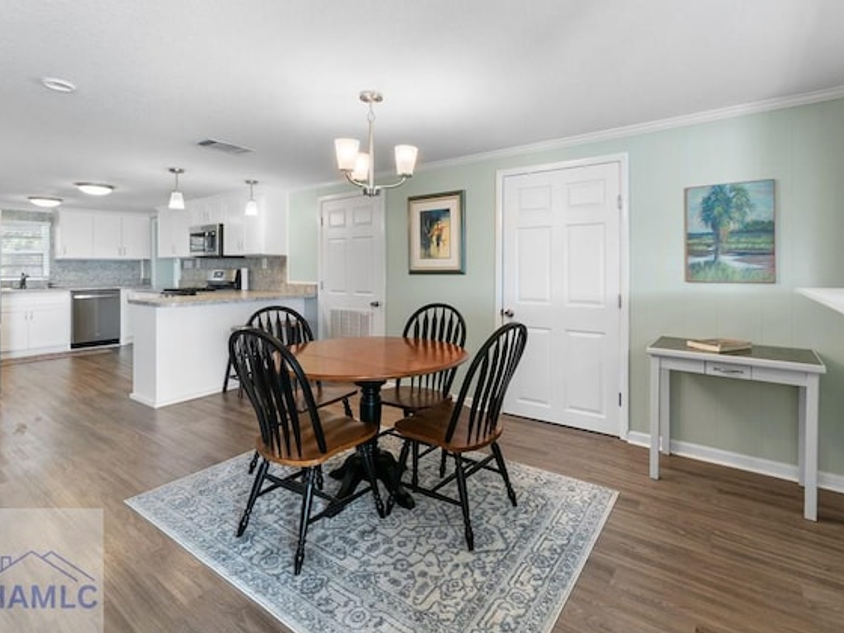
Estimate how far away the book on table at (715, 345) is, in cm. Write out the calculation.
Opposite edges: (686, 345), (752, 345)
True span ≈ 36.5 cm
Apparent span = 752 − 686 = 66 px
Focal length ≈ 460 px
Distance from the camera = focal length × true span / apparent span = 460 × 36.5 / 66 = 254.4 cm
